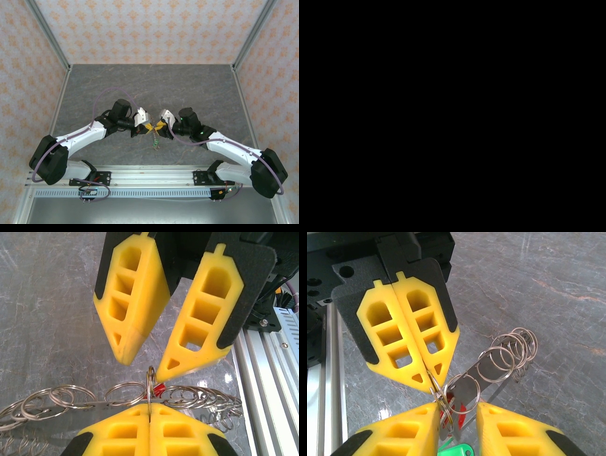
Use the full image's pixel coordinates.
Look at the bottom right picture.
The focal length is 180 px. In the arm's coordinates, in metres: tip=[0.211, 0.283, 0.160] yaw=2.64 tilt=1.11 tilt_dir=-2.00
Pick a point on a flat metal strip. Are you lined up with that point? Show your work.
Flat metal strip: pixel (472, 382)
Where the gripper would land if lowered vertically: (475, 449)
Gap right in the picture ~ 0.007 m
Gap up in the picture ~ 0.025 m
Picture right, in the arm's axes = (cos(yaw), sin(yaw)) = (cos(2.64), sin(2.64)) = (-0.877, 0.481)
Picture up, in the arm's axes = (-sin(yaw), cos(yaw)) = (-0.481, -0.877)
Move = gap right * picture right + gap up * picture up = 0.007 * (-0.877, 0.481) + 0.025 * (-0.481, -0.877) = (-0.018, -0.019) m
Goal = tip + move = (0.211, 0.283) + (-0.018, -0.019) = (0.193, 0.264) m
Distance to move = sqrt((-0.018)**2 + (-0.019)**2) = 0.026 m
Lined up (within 0.02 m)? 0.026 >= 0.02, so no
